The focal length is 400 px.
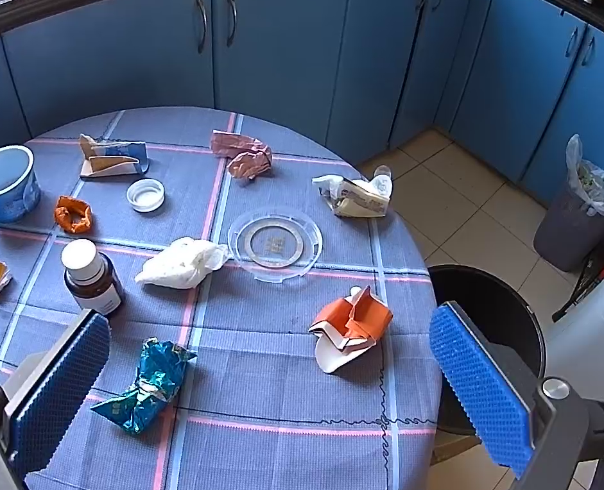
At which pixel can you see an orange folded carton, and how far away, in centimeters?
(350, 325), 31.0 centimeters

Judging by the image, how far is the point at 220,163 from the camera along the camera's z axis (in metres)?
0.449

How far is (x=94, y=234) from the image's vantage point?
14.28 inches

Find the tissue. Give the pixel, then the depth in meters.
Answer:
(180, 264), 0.332 meters

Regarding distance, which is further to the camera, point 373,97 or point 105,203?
point 373,97

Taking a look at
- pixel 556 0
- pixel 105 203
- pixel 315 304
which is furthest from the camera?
pixel 556 0

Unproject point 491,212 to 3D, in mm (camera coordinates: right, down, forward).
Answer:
(708, -103, 1350)

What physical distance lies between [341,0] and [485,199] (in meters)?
0.947

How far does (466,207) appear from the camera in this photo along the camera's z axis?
4.440 ft

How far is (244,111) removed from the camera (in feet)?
2.747

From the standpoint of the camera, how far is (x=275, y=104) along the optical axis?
889mm

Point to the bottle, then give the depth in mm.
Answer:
[92, 278], 273 mm

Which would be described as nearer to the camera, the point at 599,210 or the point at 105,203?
the point at 105,203

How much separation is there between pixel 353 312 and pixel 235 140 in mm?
247

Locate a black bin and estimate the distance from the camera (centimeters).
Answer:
(495,312), 48.5 centimeters

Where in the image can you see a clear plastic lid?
(275, 243)

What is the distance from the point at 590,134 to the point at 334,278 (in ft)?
4.206

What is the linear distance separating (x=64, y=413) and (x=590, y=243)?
1.422 meters

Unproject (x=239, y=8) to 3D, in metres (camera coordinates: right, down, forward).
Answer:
(-0.112, -0.439, 0.634)

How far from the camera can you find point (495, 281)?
18.35 inches

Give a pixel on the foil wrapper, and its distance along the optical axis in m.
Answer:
[146,386], 0.255 m

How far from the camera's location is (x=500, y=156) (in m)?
1.422

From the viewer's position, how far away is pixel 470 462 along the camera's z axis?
800 mm
